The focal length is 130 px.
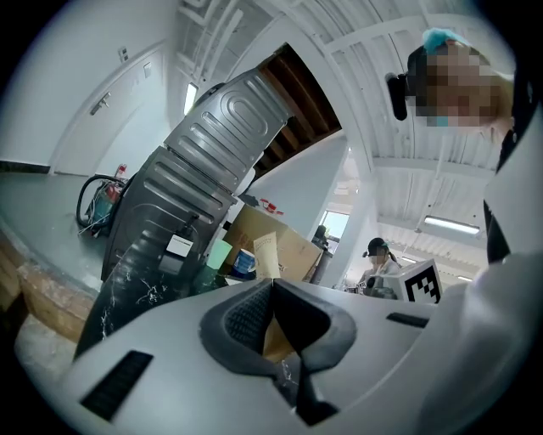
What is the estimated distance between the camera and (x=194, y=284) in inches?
9.90

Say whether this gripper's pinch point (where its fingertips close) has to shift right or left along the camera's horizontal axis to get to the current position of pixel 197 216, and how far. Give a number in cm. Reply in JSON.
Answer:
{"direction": "left", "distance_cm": 22.9}

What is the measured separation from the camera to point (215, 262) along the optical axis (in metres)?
0.394

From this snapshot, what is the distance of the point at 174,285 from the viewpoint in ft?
0.667

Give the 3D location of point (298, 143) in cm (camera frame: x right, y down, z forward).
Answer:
(40.9, -113.6, 177.5)

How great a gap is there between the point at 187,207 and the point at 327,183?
133.5cm

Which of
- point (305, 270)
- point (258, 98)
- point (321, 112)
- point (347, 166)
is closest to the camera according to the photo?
point (258, 98)

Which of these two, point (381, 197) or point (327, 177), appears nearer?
point (327, 177)

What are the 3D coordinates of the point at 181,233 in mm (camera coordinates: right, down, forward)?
(-257, 46, 323)

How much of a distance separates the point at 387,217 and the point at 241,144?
12.099ft

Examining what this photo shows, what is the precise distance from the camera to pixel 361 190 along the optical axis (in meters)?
1.835

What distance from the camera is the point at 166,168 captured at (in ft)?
1.588

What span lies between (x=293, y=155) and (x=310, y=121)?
1.832 feet

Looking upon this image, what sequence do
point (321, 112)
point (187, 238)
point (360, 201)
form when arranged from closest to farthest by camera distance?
1. point (187, 238)
2. point (321, 112)
3. point (360, 201)

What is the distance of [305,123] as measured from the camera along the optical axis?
4.885 feet

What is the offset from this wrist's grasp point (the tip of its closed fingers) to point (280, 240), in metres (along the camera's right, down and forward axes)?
(0.039, 0.072, 0.560)

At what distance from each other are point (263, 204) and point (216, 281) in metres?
0.741

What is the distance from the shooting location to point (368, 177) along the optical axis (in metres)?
1.729

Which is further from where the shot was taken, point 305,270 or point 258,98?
point 305,270

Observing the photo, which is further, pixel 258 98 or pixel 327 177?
pixel 327 177

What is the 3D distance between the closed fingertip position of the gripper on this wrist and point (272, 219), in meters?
0.649

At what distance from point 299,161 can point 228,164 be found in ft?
4.882

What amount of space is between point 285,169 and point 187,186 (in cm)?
170.2

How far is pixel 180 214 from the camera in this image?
22.49 inches

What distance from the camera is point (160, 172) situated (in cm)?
47.1

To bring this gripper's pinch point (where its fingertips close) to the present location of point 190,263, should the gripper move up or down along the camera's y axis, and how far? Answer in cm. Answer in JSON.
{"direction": "down", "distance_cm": 8.2}

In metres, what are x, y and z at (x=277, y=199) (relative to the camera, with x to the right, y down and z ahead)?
(0.089, -0.252, 1.760)
